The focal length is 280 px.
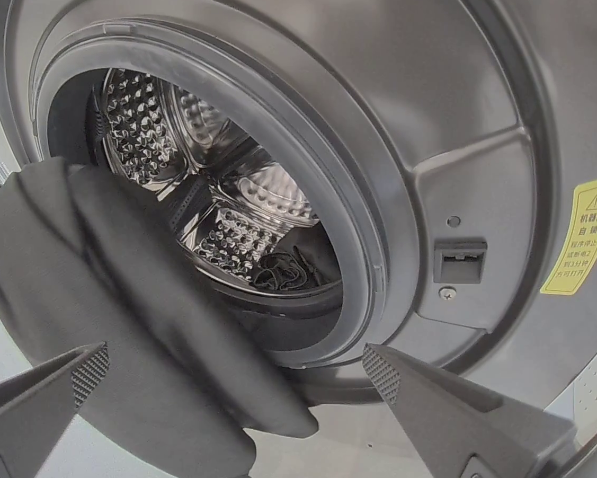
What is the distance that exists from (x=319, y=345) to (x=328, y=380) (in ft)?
0.24

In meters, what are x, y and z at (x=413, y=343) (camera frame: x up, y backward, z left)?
(-0.063, -0.165, -0.072)

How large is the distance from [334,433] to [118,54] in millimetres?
533

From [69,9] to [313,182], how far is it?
0.16 metres

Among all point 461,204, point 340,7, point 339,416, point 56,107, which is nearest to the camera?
point 340,7

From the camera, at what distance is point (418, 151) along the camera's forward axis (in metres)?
0.09

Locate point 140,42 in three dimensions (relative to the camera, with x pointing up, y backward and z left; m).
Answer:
(0.082, -0.083, 0.061)

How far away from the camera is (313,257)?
338mm

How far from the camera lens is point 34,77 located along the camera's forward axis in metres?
0.12

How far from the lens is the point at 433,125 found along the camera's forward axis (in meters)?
0.08

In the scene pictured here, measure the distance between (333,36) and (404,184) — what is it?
0.06m

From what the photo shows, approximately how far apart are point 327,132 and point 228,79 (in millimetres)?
41

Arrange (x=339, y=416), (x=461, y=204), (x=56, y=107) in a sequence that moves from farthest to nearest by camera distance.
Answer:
(x=339, y=416)
(x=56, y=107)
(x=461, y=204)

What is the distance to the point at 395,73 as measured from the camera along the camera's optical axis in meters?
0.07

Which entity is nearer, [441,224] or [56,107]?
[441,224]

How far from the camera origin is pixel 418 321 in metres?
0.15

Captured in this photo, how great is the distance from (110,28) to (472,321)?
8.71 inches

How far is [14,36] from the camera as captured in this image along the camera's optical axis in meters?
0.09

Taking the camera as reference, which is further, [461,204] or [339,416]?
[339,416]

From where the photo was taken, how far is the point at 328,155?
0.10 m

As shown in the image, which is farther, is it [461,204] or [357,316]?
[357,316]

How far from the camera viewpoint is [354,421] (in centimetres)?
31.1

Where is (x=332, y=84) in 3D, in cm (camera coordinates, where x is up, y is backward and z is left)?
(5.1, -8.5, -1.3)
